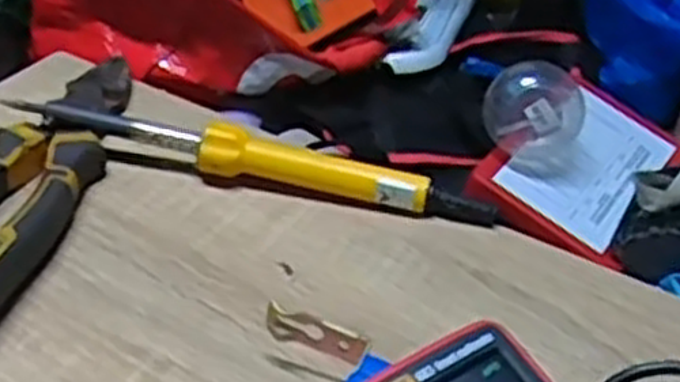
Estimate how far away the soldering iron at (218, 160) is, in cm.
51.7
